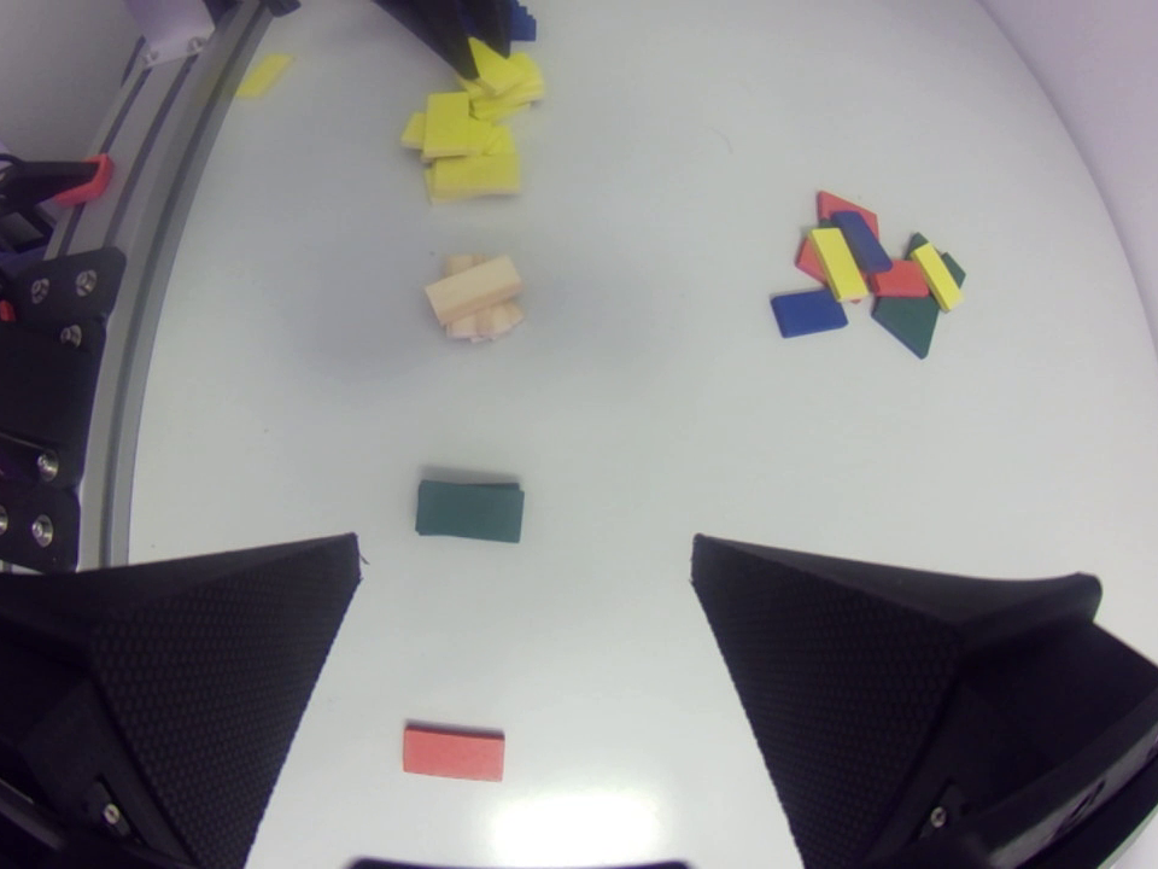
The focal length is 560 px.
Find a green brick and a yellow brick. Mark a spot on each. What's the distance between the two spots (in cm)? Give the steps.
Green brick: at (465, 511), depth ≈ 21.6 cm
Yellow brick: at (846, 281), depth ≈ 25.2 cm
Offset across the image ≈ 21.9 cm
Depth offset = 25.2 − 21.6 = 3.6 cm
Total distance = √(offset across the image² + depth offset²) = √(21.9² + 3.6²) = 22.2 cm
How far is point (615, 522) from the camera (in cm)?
22.8
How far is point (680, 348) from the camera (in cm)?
25.0
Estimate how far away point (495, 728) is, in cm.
20.3
